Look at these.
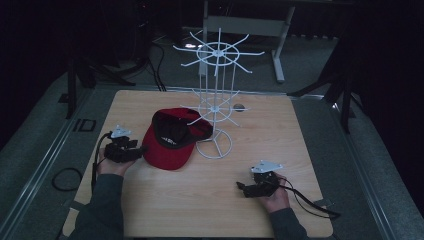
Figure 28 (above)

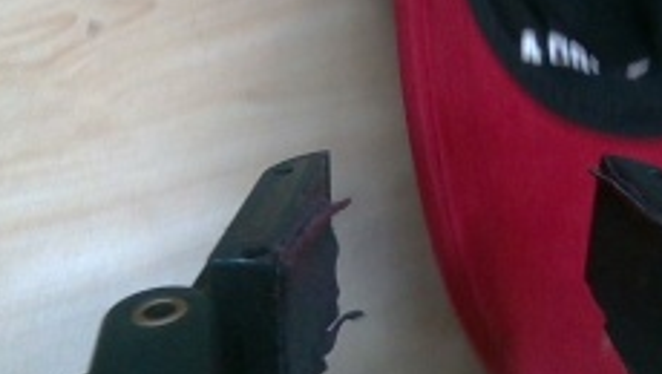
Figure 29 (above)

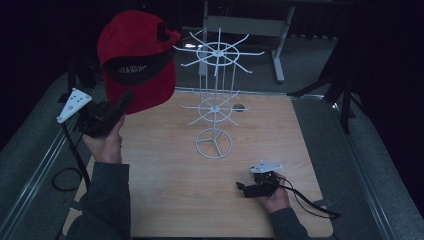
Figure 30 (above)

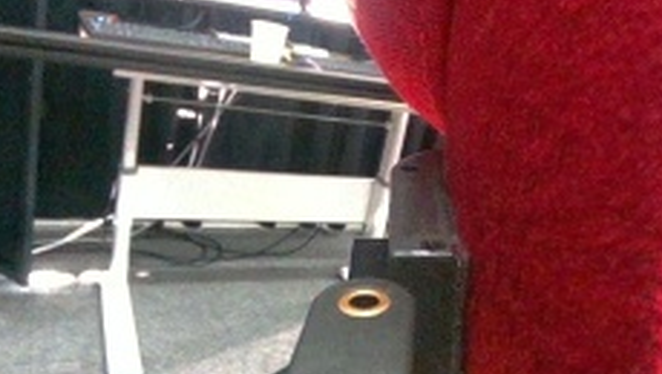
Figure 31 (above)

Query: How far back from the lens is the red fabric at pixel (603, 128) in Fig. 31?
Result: From the lens, the red fabric at pixel (603, 128) in Fig. 31 is about 2.2 inches away.
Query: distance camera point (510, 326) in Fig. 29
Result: From where the picture was taken, point (510, 326) in Fig. 29 is about 5.6 inches away.
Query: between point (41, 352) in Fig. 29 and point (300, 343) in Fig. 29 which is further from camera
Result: Of point (41, 352) in Fig. 29 and point (300, 343) in Fig. 29, the one with the larger depth is point (41, 352) in Fig. 29.
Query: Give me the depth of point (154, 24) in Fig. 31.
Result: The distance between the lens and point (154, 24) in Fig. 31 is 60.9 inches.
